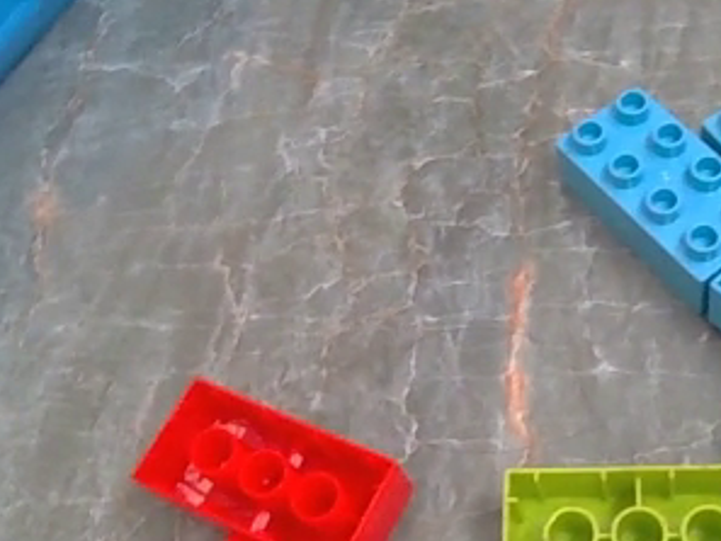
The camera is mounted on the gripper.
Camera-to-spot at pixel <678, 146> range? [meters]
0.261 m
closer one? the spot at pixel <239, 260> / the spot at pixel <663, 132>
The spot at pixel <663, 132>
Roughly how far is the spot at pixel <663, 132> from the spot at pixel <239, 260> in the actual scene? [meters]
0.136 m
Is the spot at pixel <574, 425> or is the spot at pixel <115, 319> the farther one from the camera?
The spot at pixel <115, 319>
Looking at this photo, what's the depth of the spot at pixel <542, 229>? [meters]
0.285 m
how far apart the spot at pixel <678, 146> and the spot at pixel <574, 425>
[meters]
0.083 m
